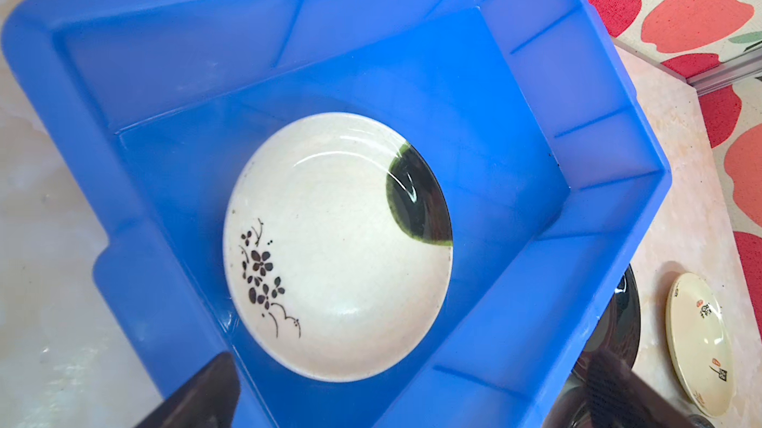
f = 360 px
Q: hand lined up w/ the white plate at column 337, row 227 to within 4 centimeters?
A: no
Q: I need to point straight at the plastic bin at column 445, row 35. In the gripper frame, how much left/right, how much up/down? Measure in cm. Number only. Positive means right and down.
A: (+3.4, -3.2)
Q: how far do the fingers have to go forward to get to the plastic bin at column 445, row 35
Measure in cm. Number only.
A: 29.9
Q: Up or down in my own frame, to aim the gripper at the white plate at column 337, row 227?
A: down
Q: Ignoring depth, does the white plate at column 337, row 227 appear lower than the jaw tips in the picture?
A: no
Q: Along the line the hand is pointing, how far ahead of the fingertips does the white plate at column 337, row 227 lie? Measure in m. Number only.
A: 0.134
